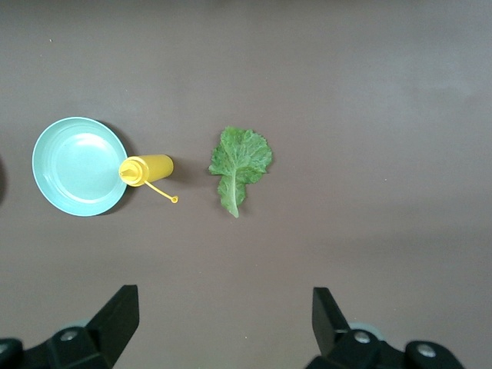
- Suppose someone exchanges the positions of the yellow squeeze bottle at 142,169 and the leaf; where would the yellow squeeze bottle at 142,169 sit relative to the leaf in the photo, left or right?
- Right.
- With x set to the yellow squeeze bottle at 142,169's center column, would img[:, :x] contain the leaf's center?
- No.
